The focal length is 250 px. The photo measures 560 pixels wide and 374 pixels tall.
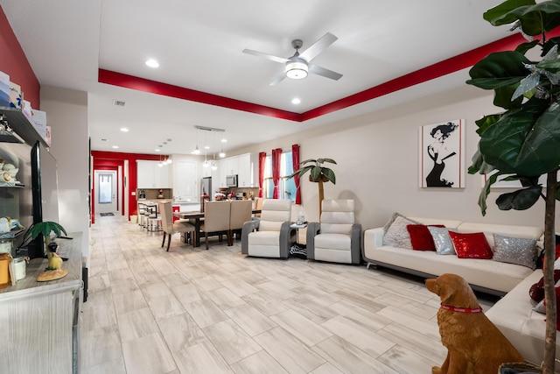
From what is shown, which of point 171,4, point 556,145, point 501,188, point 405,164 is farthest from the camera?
point 405,164

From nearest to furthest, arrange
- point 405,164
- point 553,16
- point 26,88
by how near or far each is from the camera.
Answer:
1. point 553,16
2. point 26,88
3. point 405,164

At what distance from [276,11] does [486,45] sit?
2.34 metres

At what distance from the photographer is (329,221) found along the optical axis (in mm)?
4336

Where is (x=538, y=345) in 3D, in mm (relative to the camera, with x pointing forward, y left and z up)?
(1341, -1386, -849)

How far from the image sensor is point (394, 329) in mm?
2102

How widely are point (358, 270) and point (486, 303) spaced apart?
1.44m

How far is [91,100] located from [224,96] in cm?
197

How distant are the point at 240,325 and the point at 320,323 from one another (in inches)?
27.9

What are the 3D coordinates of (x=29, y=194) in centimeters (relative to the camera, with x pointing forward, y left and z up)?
(193, 193, -5)

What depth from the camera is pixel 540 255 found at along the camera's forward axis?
2.49m

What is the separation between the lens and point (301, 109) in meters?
4.89

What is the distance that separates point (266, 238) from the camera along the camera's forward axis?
4.21m

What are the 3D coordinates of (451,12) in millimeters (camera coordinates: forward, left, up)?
(2207, -1509, 1536)

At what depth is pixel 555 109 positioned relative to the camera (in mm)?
791

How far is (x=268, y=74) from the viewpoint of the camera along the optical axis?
331 centimetres

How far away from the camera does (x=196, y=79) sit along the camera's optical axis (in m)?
3.45

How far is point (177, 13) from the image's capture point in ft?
7.16

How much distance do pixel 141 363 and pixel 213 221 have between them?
332 cm

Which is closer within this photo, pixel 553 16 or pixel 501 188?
pixel 553 16

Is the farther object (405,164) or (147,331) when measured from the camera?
(405,164)

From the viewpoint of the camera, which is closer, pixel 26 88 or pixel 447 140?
pixel 26 88

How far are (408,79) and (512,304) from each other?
2.83 metres
